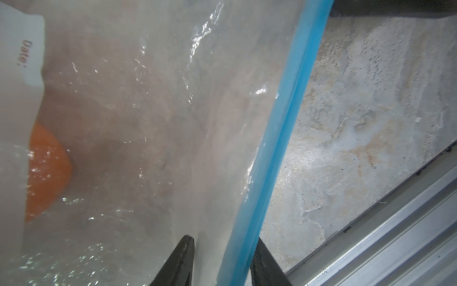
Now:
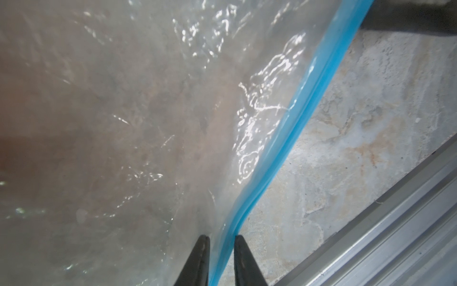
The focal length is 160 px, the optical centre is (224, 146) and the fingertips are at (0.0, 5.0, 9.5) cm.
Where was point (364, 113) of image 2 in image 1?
[356, 117]
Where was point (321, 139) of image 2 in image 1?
[314, 144]
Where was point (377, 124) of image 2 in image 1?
[371, 127]
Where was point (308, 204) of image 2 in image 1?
[306, 204]
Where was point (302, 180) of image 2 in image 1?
[298, 181]
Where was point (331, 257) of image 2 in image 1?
[334, 255]
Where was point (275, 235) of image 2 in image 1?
[276, 232]
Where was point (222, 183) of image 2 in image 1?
[225, 187]
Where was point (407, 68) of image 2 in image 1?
[399, 71]
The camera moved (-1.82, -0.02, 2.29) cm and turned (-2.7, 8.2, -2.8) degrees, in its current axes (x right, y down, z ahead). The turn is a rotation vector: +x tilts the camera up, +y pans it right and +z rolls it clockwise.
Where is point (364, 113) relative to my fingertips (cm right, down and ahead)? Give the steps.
Same point in image 1: (356, 117)
Lens distortion: small
Corrected for the turn = (356, 117) rotated by (2.7, -8.2, 2.8) degrees = (324, 118)
Shift in x = 324 - 364 = -40 px
Pixels from centre = 324 - 224 = 100 px
Depth = (focal length · move right - pixels from centre · move ahead) / shift = (160 · (-1.82) - 100 · 2.29) / (-40) = (-291.2 - 229) / (-40) = -520.2 / (-40) = 13.0 cm
Right of the camera = (x - centre x) · depth / focal length = (364 - 224) · 13.0 / 160 = 11.4 cm
Down from the camera = (y - centre y) · depth / focal length = (113 - 146) · 13.0 / 160 = -2.7 cm
From the fingertips = (right, down, depth) - fingertips = (11.4, -2.7, 13.0) - (0.0, 5.0, 9.5) = (11.4, -7.7, 3.5) cm
If I closed now, would that point be between the fingertips? no
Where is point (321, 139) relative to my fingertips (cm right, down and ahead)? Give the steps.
Same point in image 1: (314, 144)
Lens distortion: small
Corrected for the turn = (314, 144) rotated by (2.7, -8.2, 2.8) degrees = (286, 140)
Shift in x = 286 - 321 = -35 px
Pixels from centre = 286 - 224 = 62 px
Depth = (focal length · move right - pixels from centre · move ahead) / shift = (160 · (-1.82) - 62 · 2.29) / (-35) = (-291.2 - 141.98) / (-35) = -433.18 / (-35) = 12.4 cm
Right of the camera = (x - centre x) · depth / focal length = (321 - 224) · 12.4 / 160 = 7.5 cm
Down from the camera = (y - centre y) · depth / focal length = (139 - 146) · 12.4 / 160 = -0.5 cm
From the fingertips = (right, down, depth) - fingertips = (7.5, -0.5, 12.4) - (0.0, 5.0, 9.5) = (7.5, -5.5, 2.9) cm
If I closed now, would that point be between the fingertips? no
